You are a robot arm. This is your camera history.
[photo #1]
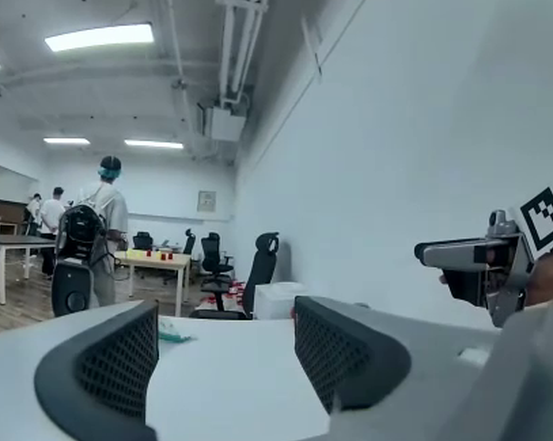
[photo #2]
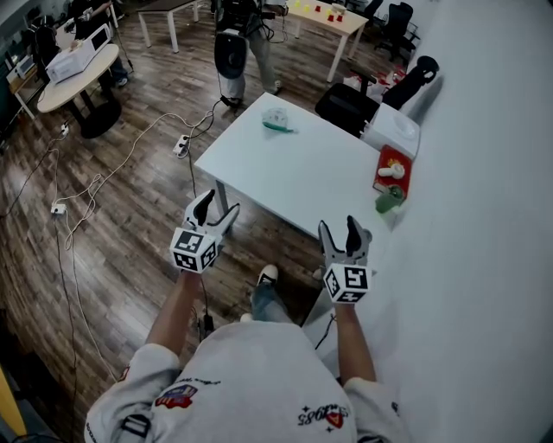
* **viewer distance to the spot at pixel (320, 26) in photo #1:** 1.14 m
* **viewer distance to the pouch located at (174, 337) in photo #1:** 0.58 m
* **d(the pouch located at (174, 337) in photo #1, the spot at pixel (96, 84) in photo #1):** 4.32 m
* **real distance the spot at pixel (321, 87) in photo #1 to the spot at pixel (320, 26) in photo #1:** 0.55 m
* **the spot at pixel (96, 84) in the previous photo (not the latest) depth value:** 2.30 m
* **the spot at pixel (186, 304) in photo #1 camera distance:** 3.00 m
